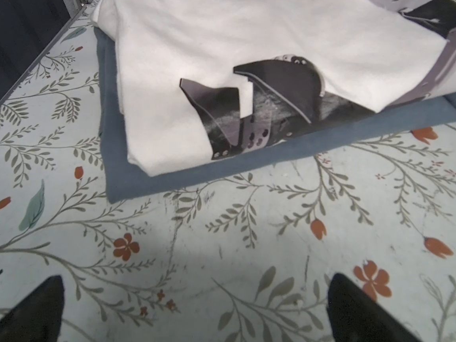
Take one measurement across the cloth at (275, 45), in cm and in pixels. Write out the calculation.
Physical size ≈ 18.8 cm
Endpoints: (118, 63), (427, 28)
Size in pixels = sqrt((427 - 118)^2 + (63 - 28)^2) = 311 px
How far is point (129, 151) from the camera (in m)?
0.134
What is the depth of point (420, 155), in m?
0.168
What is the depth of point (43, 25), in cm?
37.4
